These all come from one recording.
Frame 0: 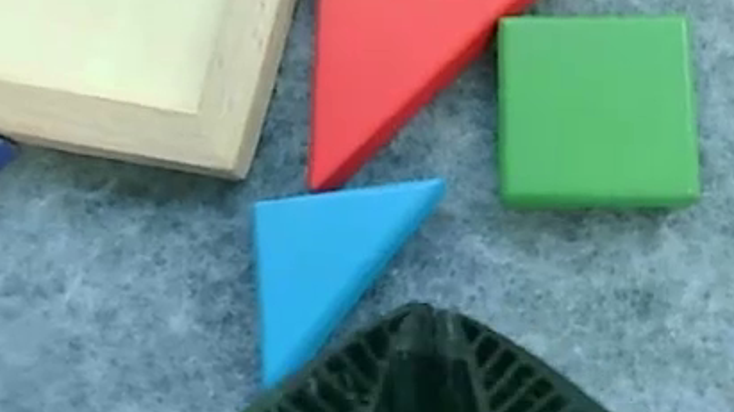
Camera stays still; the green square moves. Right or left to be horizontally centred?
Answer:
Left
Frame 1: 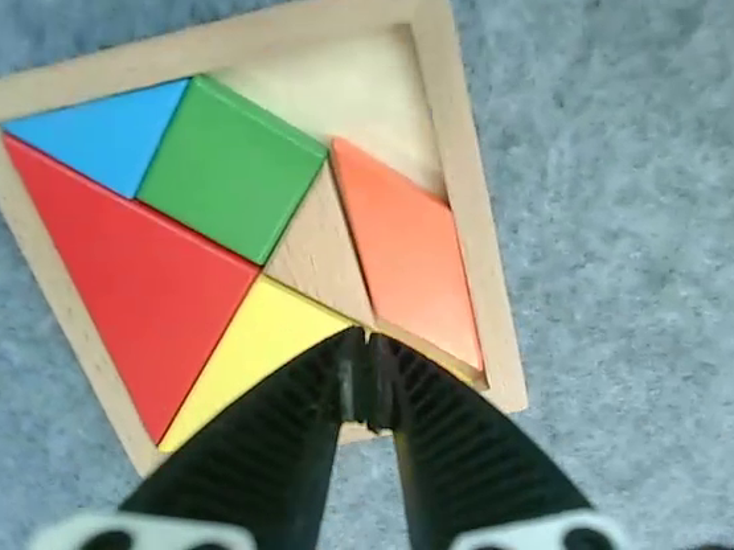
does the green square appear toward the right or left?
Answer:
Left
